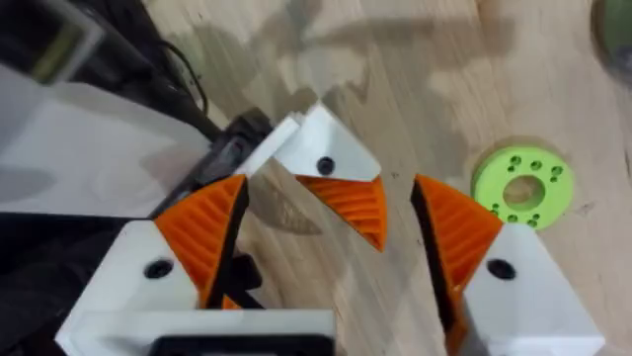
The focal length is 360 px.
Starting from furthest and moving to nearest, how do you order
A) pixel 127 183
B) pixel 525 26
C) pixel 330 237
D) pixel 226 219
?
pixel 330 237, pixel 525 26, pixel 127 183, pixel 226 219

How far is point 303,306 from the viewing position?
1.493 feet

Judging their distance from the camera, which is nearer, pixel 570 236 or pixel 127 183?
pixel 127 183

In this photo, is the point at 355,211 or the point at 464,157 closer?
the point at 355,211

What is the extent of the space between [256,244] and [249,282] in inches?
1.74

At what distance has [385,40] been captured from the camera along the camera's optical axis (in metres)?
0.34

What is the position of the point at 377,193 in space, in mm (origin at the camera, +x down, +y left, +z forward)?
(12, -35, 221)

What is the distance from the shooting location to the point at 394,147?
37.4 centimetres

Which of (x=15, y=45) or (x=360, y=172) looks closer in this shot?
(x=15, y=45)

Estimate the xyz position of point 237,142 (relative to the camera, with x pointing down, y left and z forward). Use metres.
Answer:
(-0.016, 0.044, 0.192)

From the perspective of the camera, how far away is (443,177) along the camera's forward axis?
0.38 metres

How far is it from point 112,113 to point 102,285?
0.227 feet

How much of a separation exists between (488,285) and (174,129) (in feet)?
0.50

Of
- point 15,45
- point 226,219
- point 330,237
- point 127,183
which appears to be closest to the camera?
point 15,45

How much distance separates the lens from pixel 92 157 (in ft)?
0.48

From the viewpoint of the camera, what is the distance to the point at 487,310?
0.330ft

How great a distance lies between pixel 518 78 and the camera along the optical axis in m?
0.34

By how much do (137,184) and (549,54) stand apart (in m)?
0.35

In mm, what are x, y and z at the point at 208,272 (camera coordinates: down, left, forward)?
(33, 37, 119)

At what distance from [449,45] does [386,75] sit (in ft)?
0.20

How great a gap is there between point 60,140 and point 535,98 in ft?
1.21

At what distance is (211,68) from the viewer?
14.69 inches

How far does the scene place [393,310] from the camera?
1.439 ft
